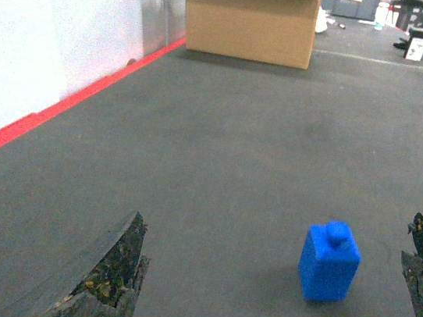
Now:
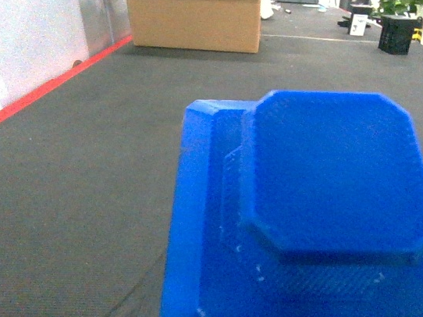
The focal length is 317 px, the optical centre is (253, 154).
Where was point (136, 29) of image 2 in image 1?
[191, 34]
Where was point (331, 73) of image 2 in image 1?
[382, 100]
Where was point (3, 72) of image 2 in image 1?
[65, 67]
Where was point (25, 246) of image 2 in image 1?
[60, 248]
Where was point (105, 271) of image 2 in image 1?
hidden
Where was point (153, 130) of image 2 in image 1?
[195, 141]
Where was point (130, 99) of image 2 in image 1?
[177, 105]
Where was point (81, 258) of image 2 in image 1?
hidden
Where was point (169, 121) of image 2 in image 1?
[212, 133]
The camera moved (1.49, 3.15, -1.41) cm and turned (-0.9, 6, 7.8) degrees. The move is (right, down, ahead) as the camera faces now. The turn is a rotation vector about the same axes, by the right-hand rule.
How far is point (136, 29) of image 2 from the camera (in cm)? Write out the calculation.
Same point in image 1: (191, 34)
Lens distortion: small
With the camera's turn undone = (191, 34) rotated by (0.9, -6, -7.8) degrees = (138, 37)
Parallax in y = 37 - 29 = 8 px, too small to triangulate
Depth: about 111.8 cm
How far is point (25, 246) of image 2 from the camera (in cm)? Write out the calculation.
Same point in image 1: (60, 248)
Lens distortion: small
With the camera's turn undone = (60, 248) rotated by (0.9, -6, -7.8) degrees = (28, 278)
Parallax in y = 278 - 246 = 32 px
Pixels from centre = 278 - 154 = 124 px
Depth = (focal length * move down - pixels from centre * move ahead) / parallax = (317 * 3.15 - 124 * (-1.41)) / 32 = (998.55 - (-174.84)) / 32 = 1173.39 / 32 = 36.7 cm
